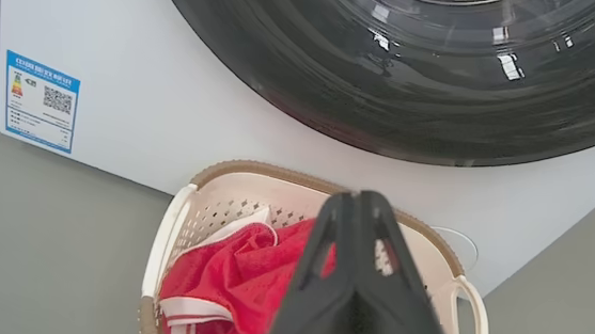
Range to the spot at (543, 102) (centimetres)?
Roughly 43.6 centimetres from the viewpoint.

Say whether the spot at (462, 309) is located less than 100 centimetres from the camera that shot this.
yes

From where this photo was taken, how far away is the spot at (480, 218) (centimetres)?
53.3 centimetres or so.

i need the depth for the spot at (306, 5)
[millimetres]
It's roughly 421 millimetres from the lens.

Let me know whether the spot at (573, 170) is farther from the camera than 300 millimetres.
yes

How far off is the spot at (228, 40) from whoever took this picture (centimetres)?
Depth: 43.9 centimetres.

